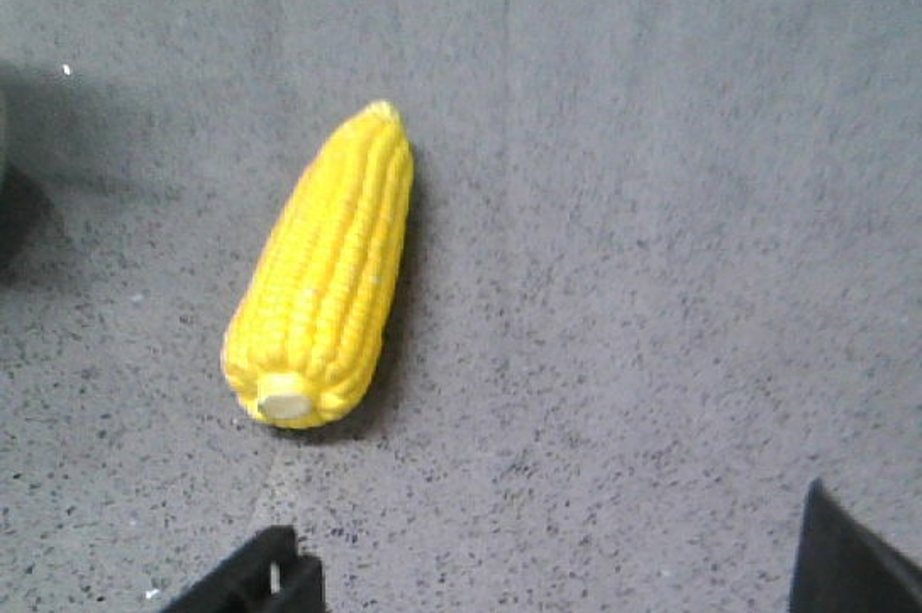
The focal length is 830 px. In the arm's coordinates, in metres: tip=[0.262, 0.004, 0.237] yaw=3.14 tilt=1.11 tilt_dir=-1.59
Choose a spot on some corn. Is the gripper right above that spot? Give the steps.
Corn: at (302, 337)
Spot straight below the gripper: below the picture
Gap right in the picture ~ -0.076 m
Gap up in the picture ~ 0.129 m
Picture right, in the arm's axes = (cos(yaw), sin(yaw)) = (cos(3.14), sin(3.14)) = (-1.000, 0.002)
Picture up, in the arm's axes = (-sin(yaw), cos(yaw)) = (-0.002, -1.000)
Move = gap right * picture right + gap up * picture up = -0.076 * (-1.000, 0.002) + 0.129 * (-0.002, -1.000) = (0.076, -0.129) m
Target = tip + move = (0.262, 0.004) + (0.076, -0.129) = (0.338, -0.125) m
Distance to move = sqrt(0.076**2 + (-0.129)**2) = 0.150 m
Lined up (within 0.02 m)? 0.150 >= 0.02, so no
